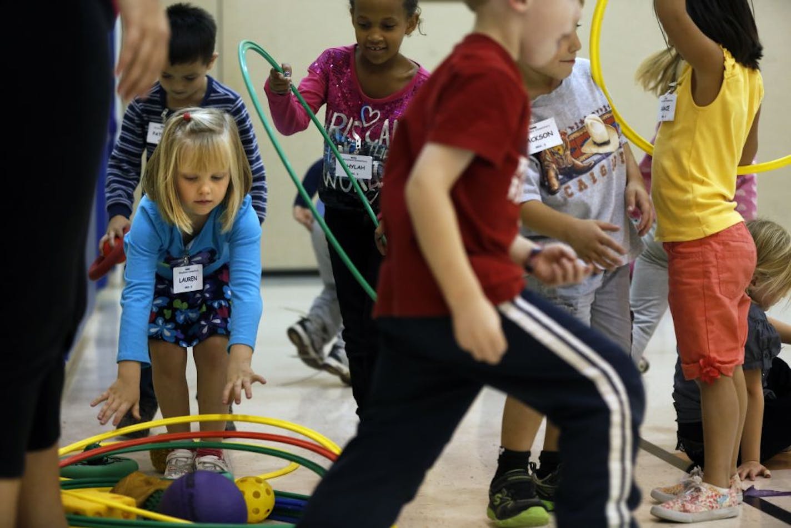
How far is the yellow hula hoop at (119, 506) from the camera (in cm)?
405.9
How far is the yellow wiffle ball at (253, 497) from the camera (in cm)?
453.5
